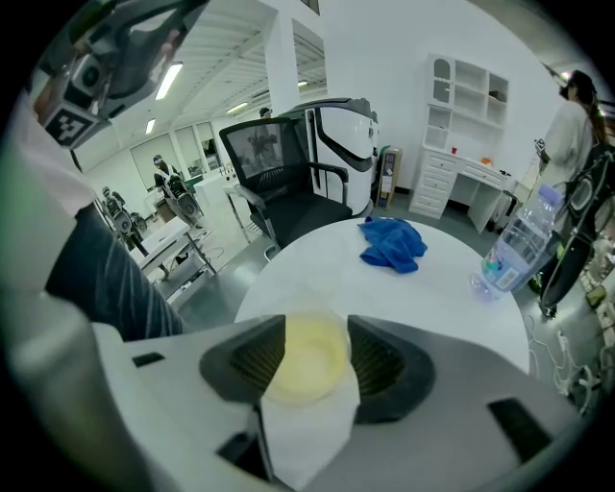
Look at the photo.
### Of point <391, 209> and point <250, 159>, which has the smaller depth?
Point <250, 159>

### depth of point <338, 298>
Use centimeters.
20.0cm

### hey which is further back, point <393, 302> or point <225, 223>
Point <225, 223>

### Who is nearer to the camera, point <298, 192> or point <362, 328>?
Point <362, 328>

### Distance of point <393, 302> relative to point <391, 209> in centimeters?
169.9cm

